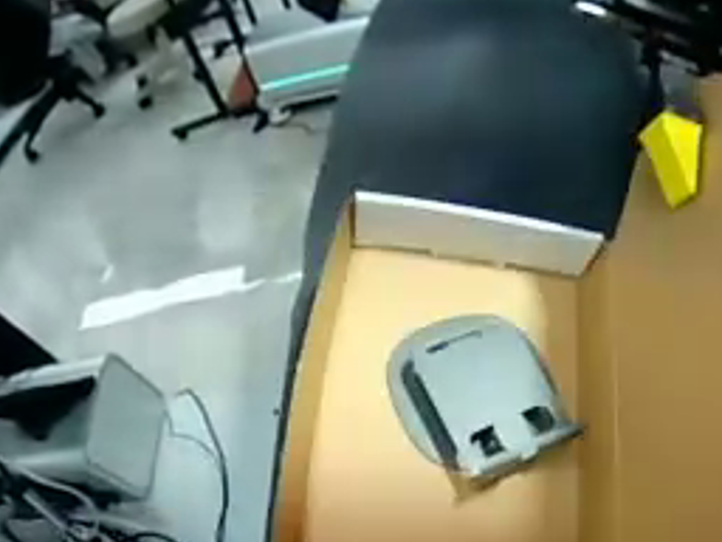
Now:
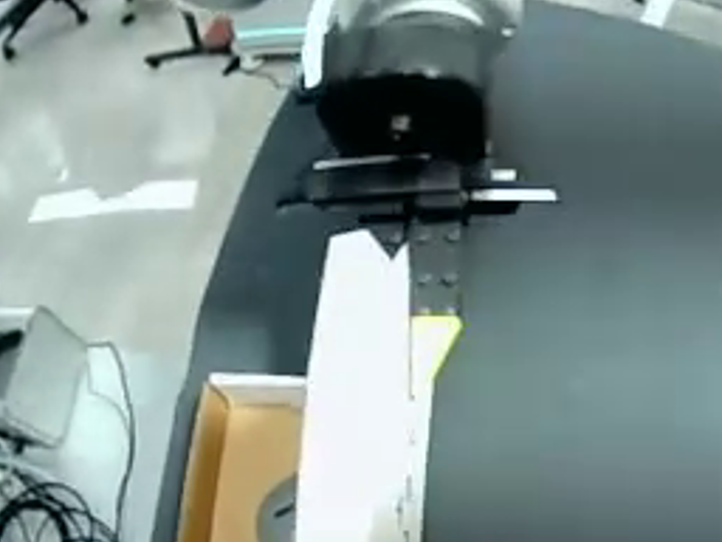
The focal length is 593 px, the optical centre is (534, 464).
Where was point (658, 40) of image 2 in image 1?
out of view
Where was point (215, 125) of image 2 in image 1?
[255, 188]
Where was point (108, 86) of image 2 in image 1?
[138, 166]
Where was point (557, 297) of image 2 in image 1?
hidden
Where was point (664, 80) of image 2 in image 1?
out of view
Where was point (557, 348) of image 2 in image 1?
hidden
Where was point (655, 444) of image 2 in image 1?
out of view
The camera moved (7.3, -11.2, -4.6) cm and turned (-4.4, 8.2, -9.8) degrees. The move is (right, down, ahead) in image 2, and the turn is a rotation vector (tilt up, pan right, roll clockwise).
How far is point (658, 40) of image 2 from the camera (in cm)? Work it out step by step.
Match in image 1: out of view, so can't triangulate
Estimated depth ~ 53.8 cm
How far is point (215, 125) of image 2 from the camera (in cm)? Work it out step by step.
Match in image 1: (255, 188)
Lens distortion: too large to triangulate
Estimated depth ~ 125.4 cm
